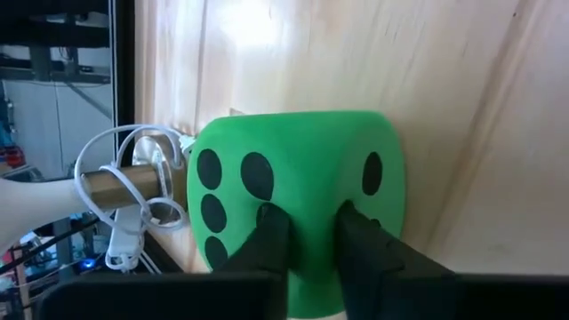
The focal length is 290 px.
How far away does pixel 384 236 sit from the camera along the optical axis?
76mm

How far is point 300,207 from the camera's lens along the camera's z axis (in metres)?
0.090

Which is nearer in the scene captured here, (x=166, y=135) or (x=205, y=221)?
(x=205, y=221)

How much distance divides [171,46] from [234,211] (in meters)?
0.222

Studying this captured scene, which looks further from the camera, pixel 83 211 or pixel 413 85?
pixel 83 211

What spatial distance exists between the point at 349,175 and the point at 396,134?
0.164ft

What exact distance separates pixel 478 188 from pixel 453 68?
5.4 centimetres

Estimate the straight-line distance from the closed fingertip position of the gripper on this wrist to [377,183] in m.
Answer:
0.031

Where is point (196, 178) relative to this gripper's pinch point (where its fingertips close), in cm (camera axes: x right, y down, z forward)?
(-5.0, -1.2, 1.8)

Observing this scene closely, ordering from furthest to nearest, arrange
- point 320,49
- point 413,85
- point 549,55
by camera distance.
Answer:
1. point 320,49
2. point 413,85
3. point 549,55

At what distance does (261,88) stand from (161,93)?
0.149m

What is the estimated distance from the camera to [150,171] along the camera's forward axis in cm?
29.2

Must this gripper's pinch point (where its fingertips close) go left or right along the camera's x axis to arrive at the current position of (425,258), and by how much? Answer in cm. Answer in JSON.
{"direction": "right", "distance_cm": 2.2}

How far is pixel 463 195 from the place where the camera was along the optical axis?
0.428 ft

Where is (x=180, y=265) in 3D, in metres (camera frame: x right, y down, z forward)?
(-0.126, 0.120, 0.337)

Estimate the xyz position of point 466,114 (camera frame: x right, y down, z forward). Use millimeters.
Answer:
(78, -21, 125)

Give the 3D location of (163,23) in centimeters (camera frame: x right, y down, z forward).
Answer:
(-11.9, -13.3, 27.3)

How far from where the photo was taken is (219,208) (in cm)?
11.9

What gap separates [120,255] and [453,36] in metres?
0.318

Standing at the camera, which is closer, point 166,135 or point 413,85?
point 413,85

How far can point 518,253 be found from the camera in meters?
0.121

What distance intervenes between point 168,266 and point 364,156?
0.311 m

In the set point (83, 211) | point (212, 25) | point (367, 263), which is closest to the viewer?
point (367, 263)

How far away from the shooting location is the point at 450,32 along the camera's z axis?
0.406 feet

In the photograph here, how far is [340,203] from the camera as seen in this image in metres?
0.096

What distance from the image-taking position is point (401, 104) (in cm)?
14.2

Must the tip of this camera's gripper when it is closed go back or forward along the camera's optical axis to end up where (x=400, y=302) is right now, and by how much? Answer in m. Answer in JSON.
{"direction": "back", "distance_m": 0.057}
